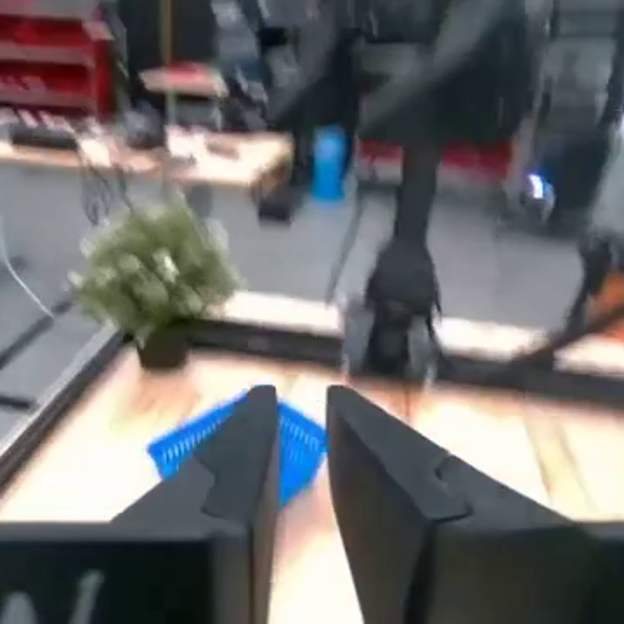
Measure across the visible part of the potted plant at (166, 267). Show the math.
Real size ≈ 16.0 cm
Edges: (115, 322), (205, 226)
Size in the image = √((205 - 115)² + (322 - 226)²) = 132 px
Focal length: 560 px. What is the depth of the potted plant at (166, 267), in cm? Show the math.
Distance = focal length · real size / size in the image = 560 · 16.0 / 132 = 67.9 cm
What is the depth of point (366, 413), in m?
0.089
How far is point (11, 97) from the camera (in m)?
4.697
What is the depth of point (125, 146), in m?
2.136
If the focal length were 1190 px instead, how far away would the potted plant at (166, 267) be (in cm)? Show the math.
Distance = focal length · real size / size in the image = 1190 · 16.0 / 132 = 144.2 cm
